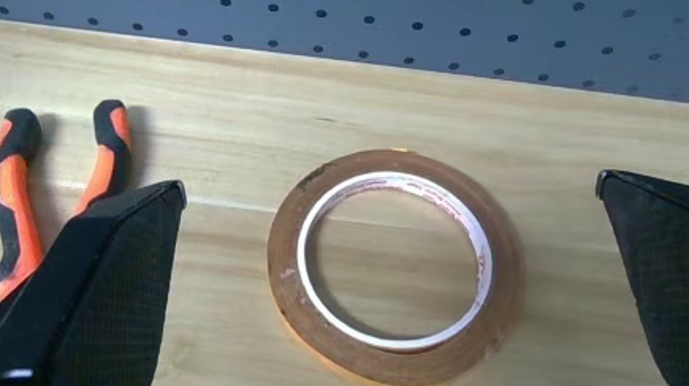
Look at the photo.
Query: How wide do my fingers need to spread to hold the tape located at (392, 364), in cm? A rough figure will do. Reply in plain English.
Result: To grasp the tape located at (392, 364), the gripper must open about 11 cm.
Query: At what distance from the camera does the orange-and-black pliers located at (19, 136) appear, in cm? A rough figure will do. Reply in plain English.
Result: The distance between the camera and the orange-and-black pliers located at (19, 136) comes out to 27 cm.
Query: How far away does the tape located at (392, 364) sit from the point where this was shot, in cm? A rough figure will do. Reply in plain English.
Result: The depth of the tape located at (392, 364) is 23 cm.
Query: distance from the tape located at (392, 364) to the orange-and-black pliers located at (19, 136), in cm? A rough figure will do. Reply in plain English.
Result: The Euclidean distance from the tape located at (392, 364) to the orange-and-black pliers located at (19, 136) measures 19 cm.
